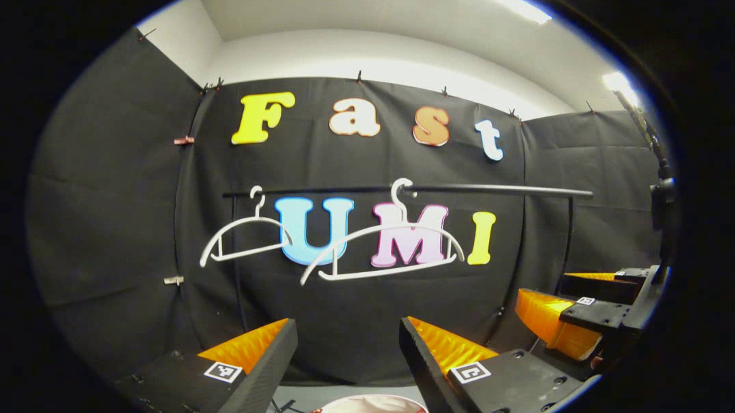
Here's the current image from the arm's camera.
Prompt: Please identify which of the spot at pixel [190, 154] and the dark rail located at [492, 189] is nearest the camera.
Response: the dark rail located at [492, 189]

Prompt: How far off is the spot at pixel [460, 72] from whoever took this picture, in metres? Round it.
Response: 1.13m

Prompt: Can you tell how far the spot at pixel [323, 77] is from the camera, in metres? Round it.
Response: 0.97m

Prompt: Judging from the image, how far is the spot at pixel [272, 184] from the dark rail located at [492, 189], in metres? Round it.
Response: 0.82m

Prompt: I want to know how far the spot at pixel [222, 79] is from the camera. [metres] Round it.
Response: 0.88m

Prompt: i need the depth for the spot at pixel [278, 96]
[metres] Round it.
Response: 0.90m

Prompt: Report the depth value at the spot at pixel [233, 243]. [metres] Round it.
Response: 0.80m

